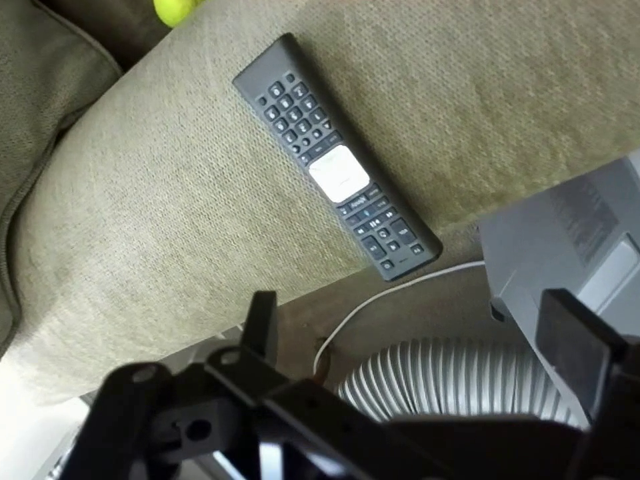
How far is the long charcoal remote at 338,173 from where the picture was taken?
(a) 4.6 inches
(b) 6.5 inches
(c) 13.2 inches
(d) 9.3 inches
(c)
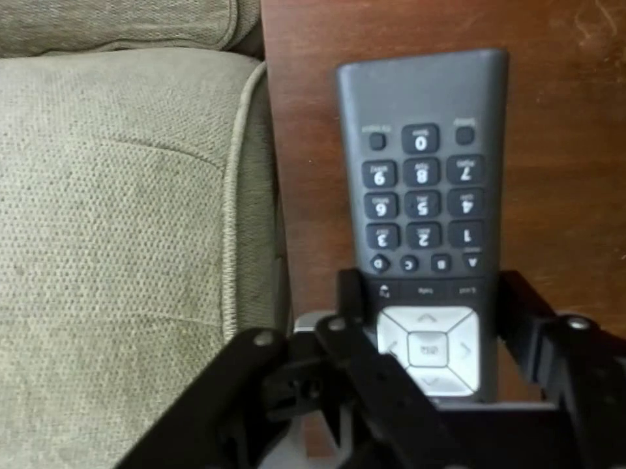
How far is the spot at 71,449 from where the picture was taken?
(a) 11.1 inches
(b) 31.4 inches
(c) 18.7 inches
(a)
